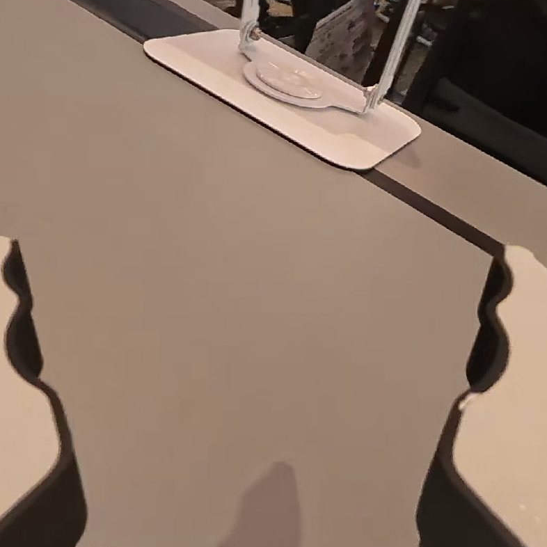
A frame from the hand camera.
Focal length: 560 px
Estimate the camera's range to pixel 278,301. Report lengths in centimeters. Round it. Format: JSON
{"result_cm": 28}
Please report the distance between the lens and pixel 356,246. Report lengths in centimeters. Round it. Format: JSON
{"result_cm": 35}
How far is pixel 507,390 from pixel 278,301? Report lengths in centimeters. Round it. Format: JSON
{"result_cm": 20}
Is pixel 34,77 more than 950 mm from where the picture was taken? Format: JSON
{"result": false}
